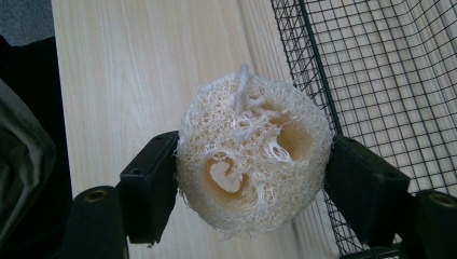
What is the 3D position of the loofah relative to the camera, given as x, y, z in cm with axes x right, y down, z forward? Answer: 0.9, 0.2, 7.3
